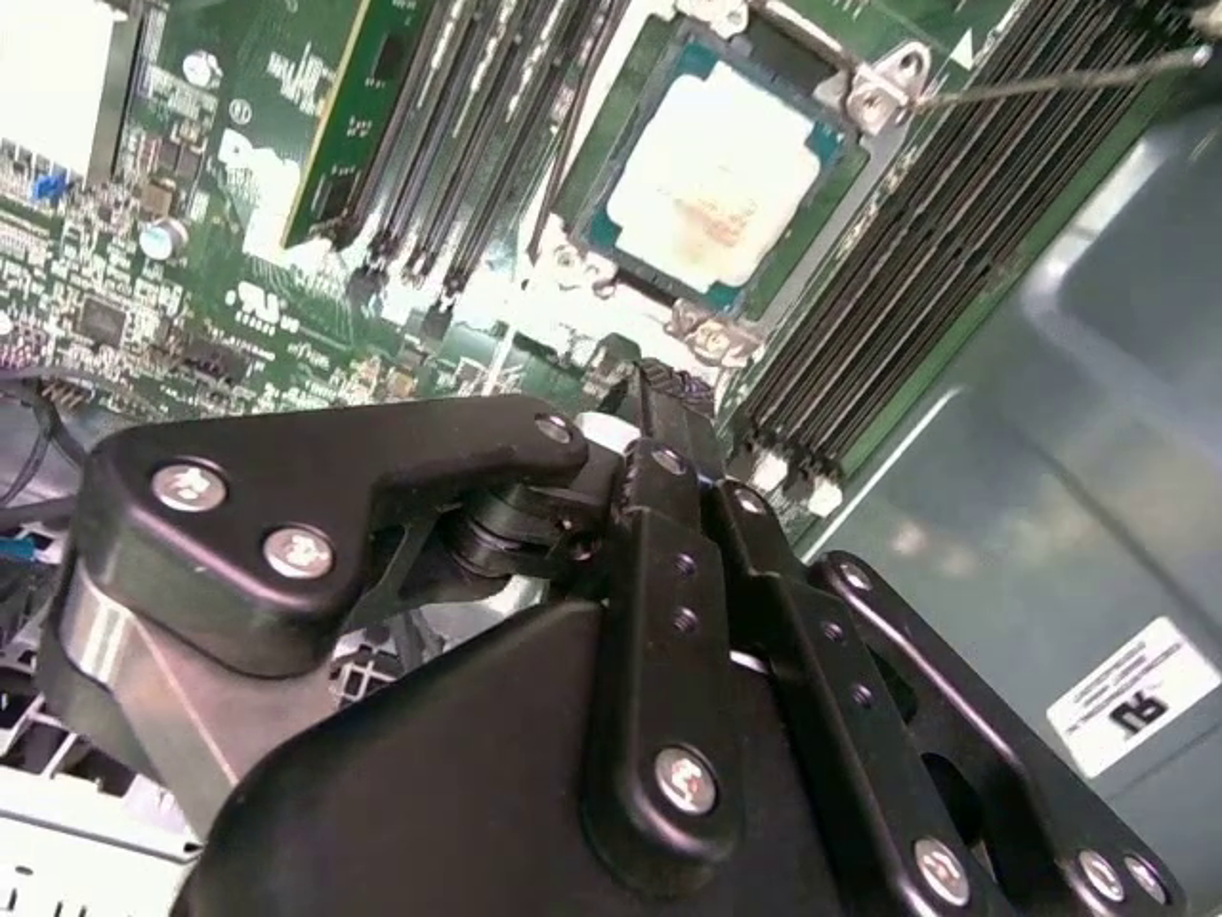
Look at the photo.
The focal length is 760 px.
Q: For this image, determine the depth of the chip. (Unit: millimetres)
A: roughly 184 mm
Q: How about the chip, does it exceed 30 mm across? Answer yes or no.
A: yes
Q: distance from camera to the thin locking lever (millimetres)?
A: roughly 180 mm
